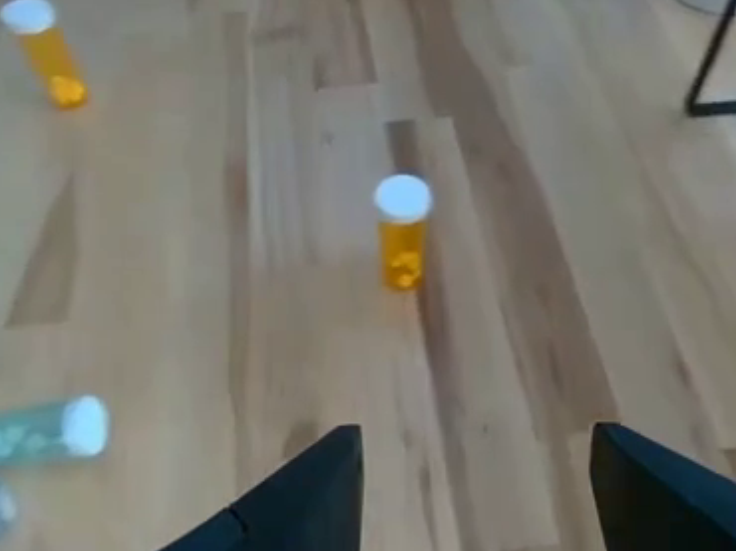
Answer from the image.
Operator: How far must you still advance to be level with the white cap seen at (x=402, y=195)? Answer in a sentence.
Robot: Moving straight along its axis, the tool tip reaches the level of the white cap seen at (x=402, y=195) after 21.0 centimetres.
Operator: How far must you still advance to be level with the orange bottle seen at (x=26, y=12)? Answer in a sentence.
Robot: Moving straight along its axis, the tool tip reaches the level of the orange bottle seen at (x=26, y=12) after 31.8 centimetres.
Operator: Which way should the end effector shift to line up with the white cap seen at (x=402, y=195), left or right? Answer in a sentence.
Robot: Relative to the end effector, the white cap seen at (x=402, y=195) falls on the left.
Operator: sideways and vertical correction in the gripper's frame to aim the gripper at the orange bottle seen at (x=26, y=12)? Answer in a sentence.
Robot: In the end effector's frame, pointing the fingers straight at the orange bottle seen at (x=26, y=12) calls for a shift of 24.6 centimetres to the left and 10.5 centimetres up.
